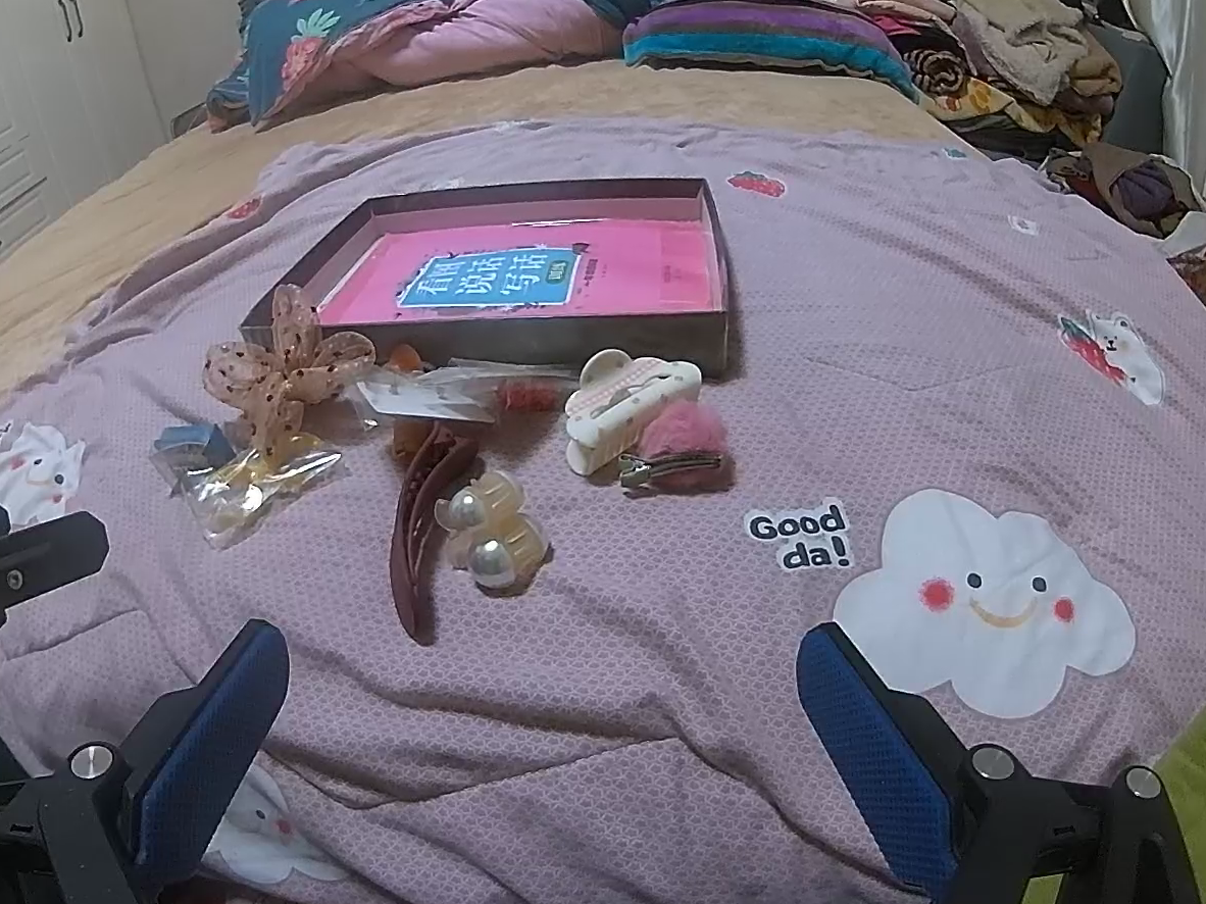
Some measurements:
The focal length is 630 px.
[request] Measure the width of the pink fluffy clip at <682, 454> from the image. [centimetres] Use a full sentence.
[reply] The real width of the pink fluffy clip at <682, 454> is roughly 4.1 centimetres.
[request] Which of these is closer to the viewer: the pink fluffy clip at <682, 454> or the box at <546, 270>? Use a full sentence.
[reply] Of the two, the pink fluffy clip at <682, 454> and the box at <546, 270>, the one nearest the camera is the pink fluffy clip.
[request] From the pink fluffy clip at <682, 454>, how far is the box at <546, 270>? [centimetres] Use a full sentence.
[reply] The straight-line distance between the pink fluffy clip at <682, 454> and the box at <546, 270> is 22.3 centimetres.
